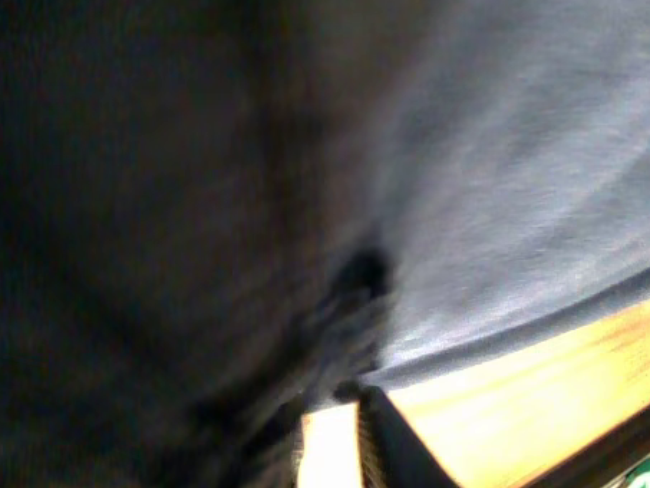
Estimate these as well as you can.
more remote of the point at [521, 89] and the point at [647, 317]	the point at [647, 317]
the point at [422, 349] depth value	14.0 cm
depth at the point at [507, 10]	8.1 cm
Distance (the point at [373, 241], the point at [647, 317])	18.8 cm
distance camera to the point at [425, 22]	7.5 cm
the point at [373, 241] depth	10.6 cm
